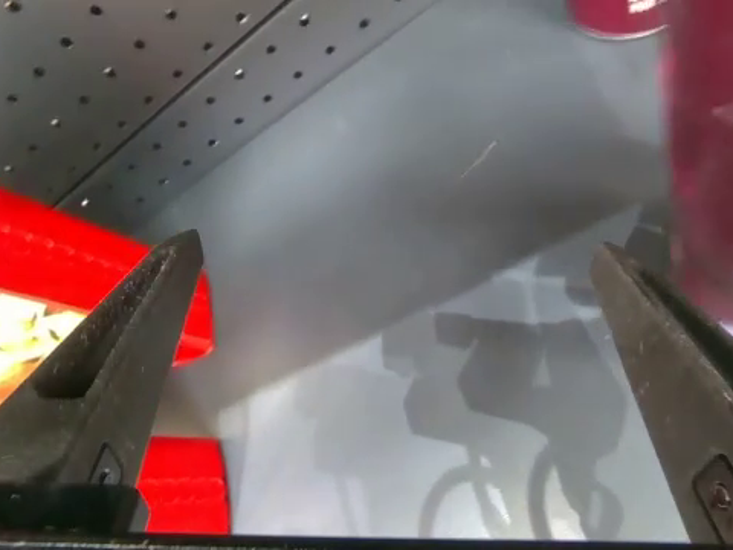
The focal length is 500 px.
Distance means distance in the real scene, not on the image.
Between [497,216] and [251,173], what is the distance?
163mm

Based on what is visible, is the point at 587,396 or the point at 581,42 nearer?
the point at 587,396

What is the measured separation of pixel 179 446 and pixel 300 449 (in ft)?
0.200

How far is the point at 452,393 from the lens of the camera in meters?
0.215

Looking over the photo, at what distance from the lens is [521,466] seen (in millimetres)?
192

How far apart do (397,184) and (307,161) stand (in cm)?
6.5

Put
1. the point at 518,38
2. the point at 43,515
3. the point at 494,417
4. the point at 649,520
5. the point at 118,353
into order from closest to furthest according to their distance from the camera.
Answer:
the point at 43,515 < the point at 118,353 < the point at 649,520 < the point at 494,417 < the point at 518,38

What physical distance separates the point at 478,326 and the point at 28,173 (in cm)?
28.7

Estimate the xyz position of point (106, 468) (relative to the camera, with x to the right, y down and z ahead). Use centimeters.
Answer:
(-4.1, 3.1, 7.8)

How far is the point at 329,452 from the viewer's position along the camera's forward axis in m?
0.236

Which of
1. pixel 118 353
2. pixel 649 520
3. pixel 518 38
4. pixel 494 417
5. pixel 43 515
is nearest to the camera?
pixel 43 515

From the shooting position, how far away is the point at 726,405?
7.9 centimetres

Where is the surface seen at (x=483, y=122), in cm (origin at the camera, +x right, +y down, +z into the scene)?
(5.8, -7.5, 24.8)

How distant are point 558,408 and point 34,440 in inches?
6.91

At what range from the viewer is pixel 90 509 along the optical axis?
65 mm

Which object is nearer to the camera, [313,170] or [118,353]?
[118,353]

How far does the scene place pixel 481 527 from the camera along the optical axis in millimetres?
192

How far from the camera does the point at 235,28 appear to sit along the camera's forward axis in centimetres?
25.9

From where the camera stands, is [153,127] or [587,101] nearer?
[587,101]

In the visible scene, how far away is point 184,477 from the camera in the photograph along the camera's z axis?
0.240 meters

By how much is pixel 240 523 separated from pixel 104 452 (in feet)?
0.645

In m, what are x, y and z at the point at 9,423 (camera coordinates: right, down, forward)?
(-0.051, 0.022, 0.071)

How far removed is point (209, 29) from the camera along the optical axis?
10.10 inches
